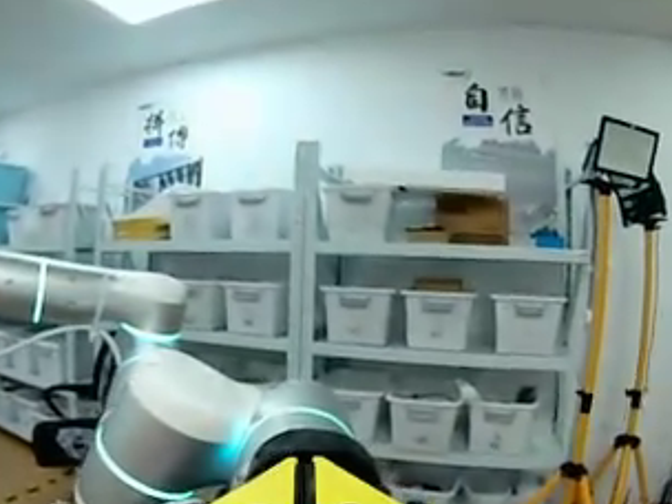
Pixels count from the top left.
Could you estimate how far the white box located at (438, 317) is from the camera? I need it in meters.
1.754 m
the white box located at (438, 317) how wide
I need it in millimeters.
244 mm
